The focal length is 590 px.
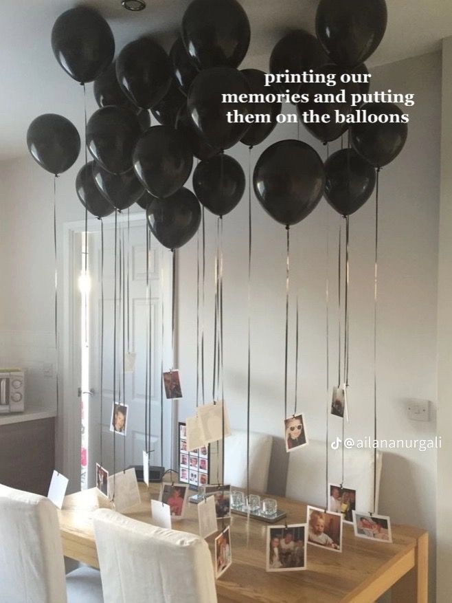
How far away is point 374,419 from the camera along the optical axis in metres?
2.53

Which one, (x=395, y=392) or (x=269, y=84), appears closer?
(x=269, y=84)

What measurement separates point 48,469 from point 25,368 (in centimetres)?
70

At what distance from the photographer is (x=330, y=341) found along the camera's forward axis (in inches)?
104

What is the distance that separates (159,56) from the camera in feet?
6.48

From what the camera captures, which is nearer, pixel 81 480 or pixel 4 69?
pixel 4 69

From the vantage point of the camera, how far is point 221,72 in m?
1.72

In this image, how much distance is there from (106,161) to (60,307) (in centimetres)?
203

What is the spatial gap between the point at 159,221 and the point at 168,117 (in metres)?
0.38

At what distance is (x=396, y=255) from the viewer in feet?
8.05

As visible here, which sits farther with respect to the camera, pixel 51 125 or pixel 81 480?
pixel 81 480

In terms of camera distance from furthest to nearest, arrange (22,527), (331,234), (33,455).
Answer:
1. (33,455)
2. (331,234)
3. (22,527)

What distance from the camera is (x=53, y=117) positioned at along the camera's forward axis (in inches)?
90.9

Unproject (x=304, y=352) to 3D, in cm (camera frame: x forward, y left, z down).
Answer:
(273, -36, 23)

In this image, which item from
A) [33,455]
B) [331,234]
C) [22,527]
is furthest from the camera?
[33,455]

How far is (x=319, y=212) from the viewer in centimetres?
269

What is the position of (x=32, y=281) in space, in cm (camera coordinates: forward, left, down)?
(399, 130, -13)

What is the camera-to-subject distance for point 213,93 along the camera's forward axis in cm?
170

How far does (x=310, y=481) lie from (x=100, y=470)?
2.99ft

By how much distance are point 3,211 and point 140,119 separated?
2.29 metres

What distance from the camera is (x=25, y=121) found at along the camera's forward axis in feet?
10.5

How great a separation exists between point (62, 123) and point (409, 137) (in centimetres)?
138

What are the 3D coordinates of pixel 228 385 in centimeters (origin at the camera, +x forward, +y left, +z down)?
(298, -1, 42)
